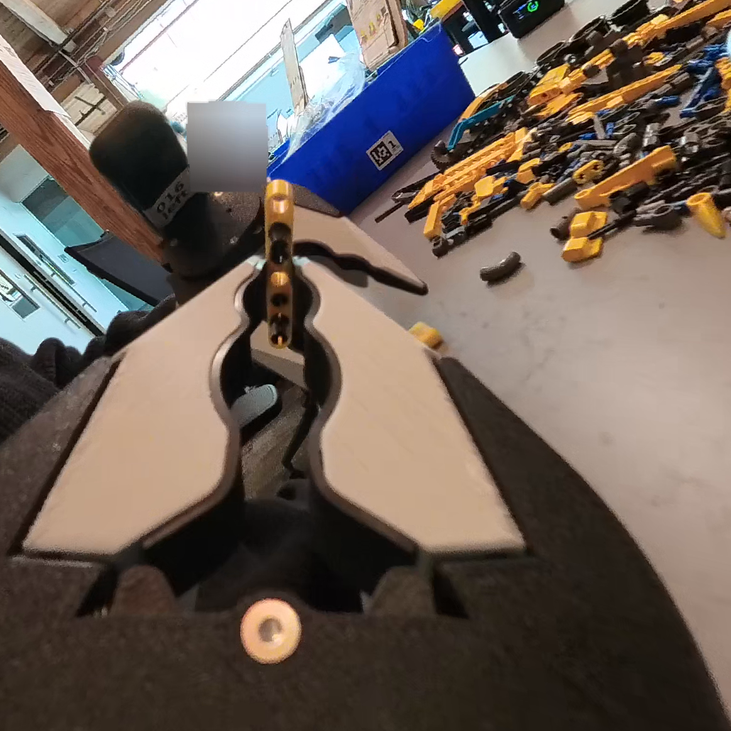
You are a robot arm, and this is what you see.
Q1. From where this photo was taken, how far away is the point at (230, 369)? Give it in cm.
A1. Roughly 10 cm.

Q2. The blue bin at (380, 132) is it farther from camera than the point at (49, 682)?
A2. yes

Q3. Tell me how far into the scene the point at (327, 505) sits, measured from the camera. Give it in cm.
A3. I'd estimate 7 cm.

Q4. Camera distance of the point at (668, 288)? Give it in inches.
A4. The camera is 8 in from the point at (668, 288).

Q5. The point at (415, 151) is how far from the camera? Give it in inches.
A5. I'd say 25 in.

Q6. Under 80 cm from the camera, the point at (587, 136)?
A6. yes

